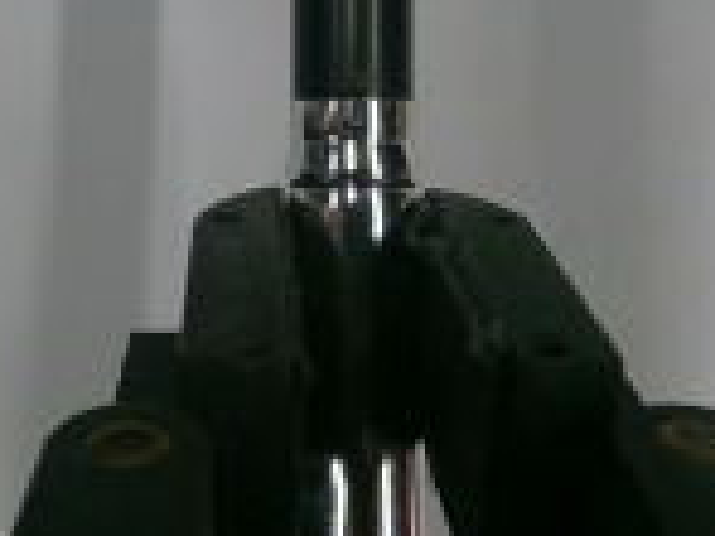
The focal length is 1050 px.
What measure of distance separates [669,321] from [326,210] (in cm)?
9.8

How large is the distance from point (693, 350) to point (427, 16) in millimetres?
68

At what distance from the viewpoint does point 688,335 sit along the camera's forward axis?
171 millimetres

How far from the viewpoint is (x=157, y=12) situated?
0.141m

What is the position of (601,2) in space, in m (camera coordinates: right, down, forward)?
(0.036, -0.040, 0.158)

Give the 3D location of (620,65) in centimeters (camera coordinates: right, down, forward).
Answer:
(3.9, -3.1, 16.1)

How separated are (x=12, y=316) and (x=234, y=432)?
0.083m

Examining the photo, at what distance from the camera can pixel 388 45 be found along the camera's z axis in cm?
8.6

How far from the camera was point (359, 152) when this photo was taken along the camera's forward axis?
86mm

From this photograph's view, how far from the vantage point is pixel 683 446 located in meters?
0.071

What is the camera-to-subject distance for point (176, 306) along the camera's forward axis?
14.8cm

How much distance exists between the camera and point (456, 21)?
0.152 m

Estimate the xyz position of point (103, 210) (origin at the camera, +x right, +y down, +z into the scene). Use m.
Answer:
(-0.035, -0.008, 0.143)

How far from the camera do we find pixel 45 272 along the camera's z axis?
5.61 inches

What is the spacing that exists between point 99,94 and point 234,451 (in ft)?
0.275

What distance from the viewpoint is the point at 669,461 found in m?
0.069
